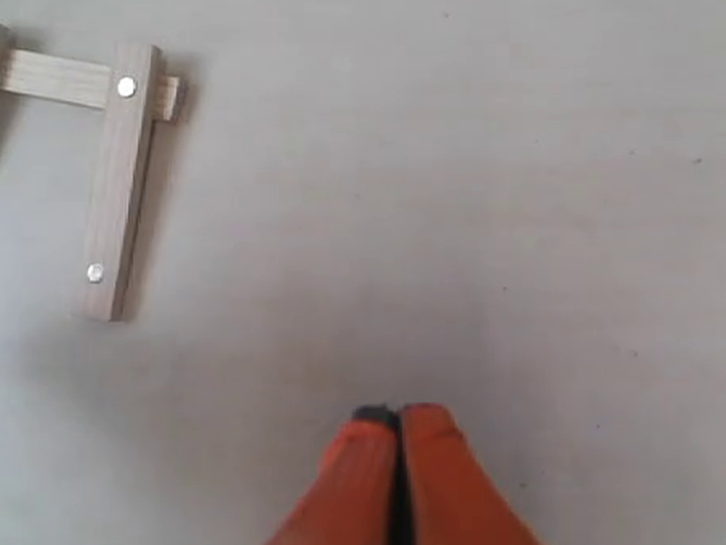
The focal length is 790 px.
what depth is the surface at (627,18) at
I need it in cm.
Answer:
28.0 cm
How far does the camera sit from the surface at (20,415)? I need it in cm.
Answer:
32.6 cm
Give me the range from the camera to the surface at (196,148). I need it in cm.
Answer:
32.1 cm
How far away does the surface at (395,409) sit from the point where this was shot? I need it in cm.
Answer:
28.2 cm
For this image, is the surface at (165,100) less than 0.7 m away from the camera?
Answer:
yes
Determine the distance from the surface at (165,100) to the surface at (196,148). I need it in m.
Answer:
0.022 m
